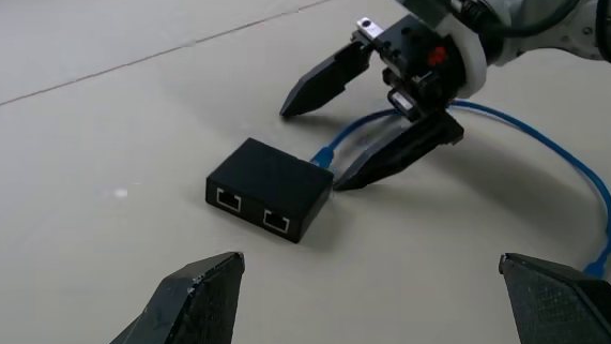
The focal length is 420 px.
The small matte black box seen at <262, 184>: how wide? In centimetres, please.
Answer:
5.9 centimetres
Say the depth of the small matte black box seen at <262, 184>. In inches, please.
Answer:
8.9 inches
